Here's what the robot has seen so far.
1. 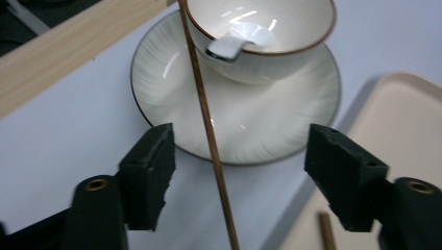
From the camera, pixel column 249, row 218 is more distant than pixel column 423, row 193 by 113 mm.
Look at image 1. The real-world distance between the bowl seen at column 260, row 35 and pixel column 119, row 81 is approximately 143 mm.
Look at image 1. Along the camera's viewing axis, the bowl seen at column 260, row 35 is 209 mm out.
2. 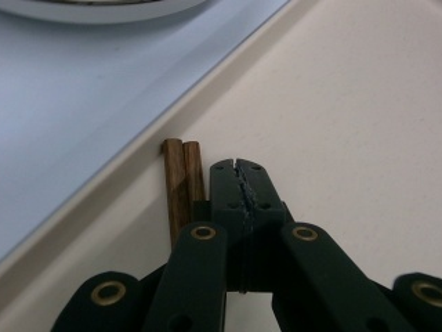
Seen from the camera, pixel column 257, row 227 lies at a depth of 75 mm.
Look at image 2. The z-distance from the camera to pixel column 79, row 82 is 128 mm.
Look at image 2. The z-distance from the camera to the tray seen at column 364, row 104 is 151 mm.
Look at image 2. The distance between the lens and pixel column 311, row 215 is 124 mm.
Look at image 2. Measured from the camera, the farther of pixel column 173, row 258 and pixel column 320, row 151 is pixel column 320, row 151.
